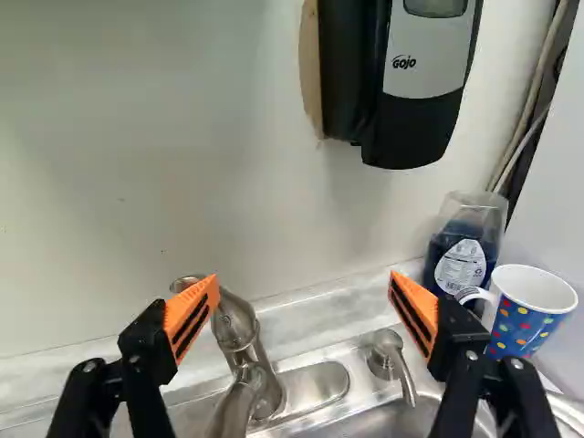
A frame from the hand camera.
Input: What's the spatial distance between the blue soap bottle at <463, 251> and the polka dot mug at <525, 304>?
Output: My estimate is 88 mm.
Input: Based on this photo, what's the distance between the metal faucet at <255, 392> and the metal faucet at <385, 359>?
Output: Looks like 213 mm.
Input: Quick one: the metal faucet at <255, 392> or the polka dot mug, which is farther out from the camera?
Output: Looks like the polka dot mug.
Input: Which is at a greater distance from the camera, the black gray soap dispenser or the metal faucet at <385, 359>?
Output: The farther one is the metal faucet.
